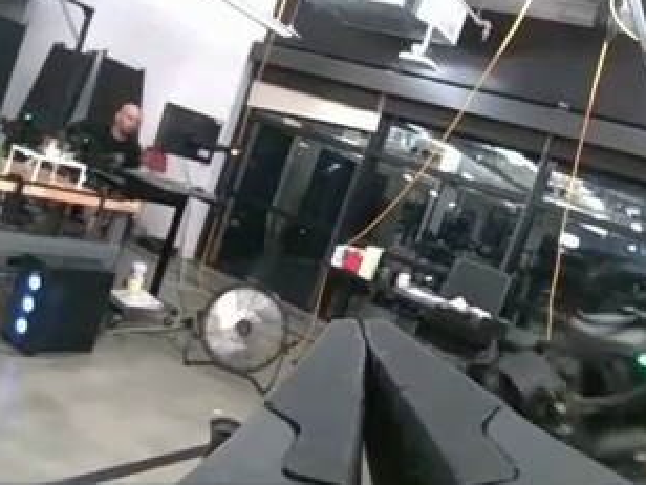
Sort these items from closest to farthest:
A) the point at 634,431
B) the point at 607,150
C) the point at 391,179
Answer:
the point at 634,431, the point at 607,150, the point at 391,179

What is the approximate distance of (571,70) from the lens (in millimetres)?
4886

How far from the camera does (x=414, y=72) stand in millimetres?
5322

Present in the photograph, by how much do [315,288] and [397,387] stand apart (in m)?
5.326

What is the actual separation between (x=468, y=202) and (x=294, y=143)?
1.507 meters

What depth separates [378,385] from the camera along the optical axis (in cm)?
8.7

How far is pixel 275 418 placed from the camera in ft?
0.233

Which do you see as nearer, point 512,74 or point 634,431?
point 634,431

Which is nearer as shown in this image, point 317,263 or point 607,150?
point 607,150

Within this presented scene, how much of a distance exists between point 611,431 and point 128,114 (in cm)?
360.3

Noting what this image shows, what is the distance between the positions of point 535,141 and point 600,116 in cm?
45.9

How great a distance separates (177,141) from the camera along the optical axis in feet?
13.978

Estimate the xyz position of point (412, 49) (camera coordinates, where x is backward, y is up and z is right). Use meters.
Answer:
(-5.331, 1.513, 0.693)

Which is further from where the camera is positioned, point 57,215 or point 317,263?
point 317,263

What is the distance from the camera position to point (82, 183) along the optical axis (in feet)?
12.103

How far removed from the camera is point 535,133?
493.6 centimetres

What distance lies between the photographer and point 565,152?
15.946 feet

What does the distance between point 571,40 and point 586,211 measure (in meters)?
1.241

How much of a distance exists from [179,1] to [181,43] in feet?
1.044

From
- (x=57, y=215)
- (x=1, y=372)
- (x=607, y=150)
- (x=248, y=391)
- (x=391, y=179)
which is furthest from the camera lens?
(x=391, y=179)

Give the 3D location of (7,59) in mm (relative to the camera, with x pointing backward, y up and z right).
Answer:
(-4306, 1183, -2048)

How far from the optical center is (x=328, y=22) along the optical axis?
18.581 feet

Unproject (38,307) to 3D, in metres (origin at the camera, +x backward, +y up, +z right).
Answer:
(-3.479, -0.337, -1.480)
